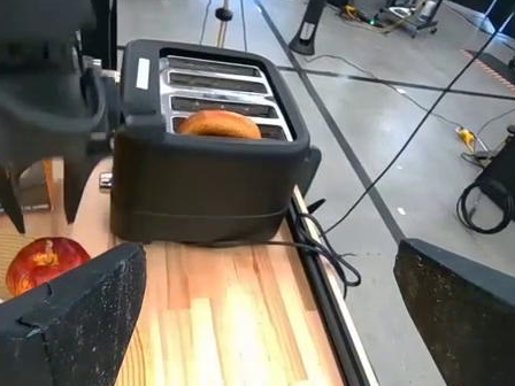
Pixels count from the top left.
the apple vert. offset from the tool axis, wrist cam ... down 12.9 cm
fingertips → the toast round ... 31.6 cm
the apple forward offset from fingertips along the gripper's pointing direction ... 19.3 cm
